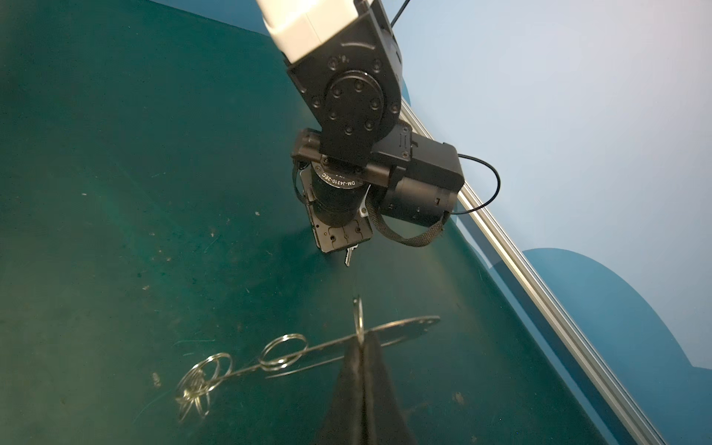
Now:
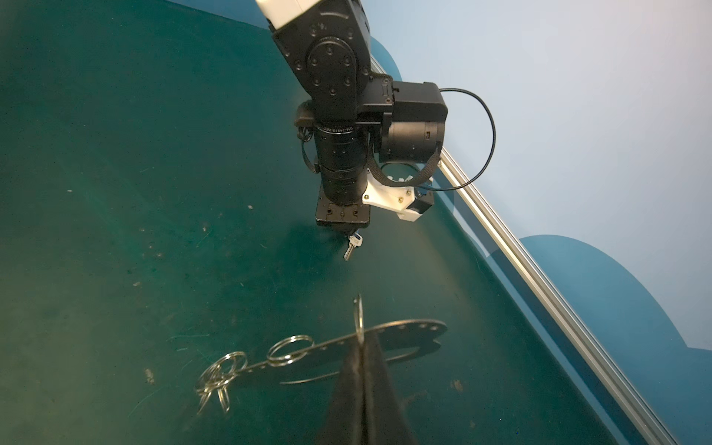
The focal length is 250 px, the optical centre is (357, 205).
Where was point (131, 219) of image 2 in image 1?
[142, 223]
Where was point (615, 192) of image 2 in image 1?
[619, 208]
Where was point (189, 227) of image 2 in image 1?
[197, 232]
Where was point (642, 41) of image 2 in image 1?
[646, 60]
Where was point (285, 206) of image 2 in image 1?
[291, 213]
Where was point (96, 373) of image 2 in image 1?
[105, 376]
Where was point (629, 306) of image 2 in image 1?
[633, 322]
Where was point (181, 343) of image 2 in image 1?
[187, 347]
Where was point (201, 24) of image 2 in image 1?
[213, 33]
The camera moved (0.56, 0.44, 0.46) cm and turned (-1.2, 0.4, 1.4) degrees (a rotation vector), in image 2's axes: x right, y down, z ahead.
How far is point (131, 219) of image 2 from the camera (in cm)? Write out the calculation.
Same point in image 1: (142, 223)
Lens distortion: small
With the camera's turn undone = (142, 223) rotated by (1.2, -0.4, -1.4) degrees = (140, 223)
Shift in x = 140 - 131 = 9 px, too small to triangulate
Estimated depth ~ 26.9 cm
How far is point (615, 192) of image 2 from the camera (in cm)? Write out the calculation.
Same point in image 1: (619, 208)
Lens distortion: small
With the camera's turn undone = (619, 208) rotated by (1.2, -0.4, -1.4) degrees = (615, 196)
Shift in y = 196 - 192 = 4 px, too small to triangulate
Estimated depth ~ 42.3 cm
